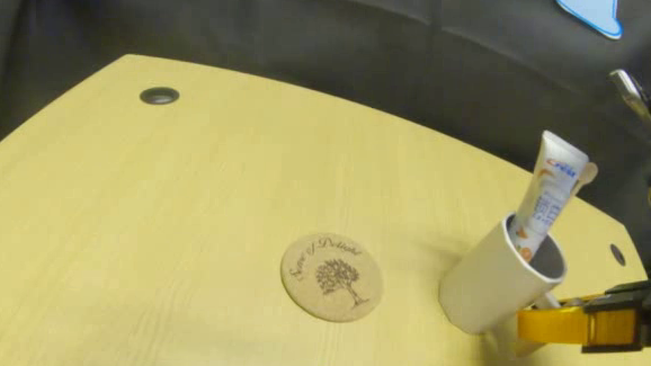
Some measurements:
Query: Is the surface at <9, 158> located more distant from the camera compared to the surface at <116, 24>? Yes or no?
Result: No
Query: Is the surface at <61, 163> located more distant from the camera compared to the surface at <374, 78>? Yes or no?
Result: No
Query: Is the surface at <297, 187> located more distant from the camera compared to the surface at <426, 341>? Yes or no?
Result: Yes
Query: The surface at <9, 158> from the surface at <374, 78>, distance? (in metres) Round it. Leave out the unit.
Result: 0.56
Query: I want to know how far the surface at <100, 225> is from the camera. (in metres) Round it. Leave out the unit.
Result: 0.25
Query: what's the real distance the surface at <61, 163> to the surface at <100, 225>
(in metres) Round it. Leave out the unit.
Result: 0.11
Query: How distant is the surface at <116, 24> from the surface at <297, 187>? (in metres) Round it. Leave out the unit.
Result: 0.55
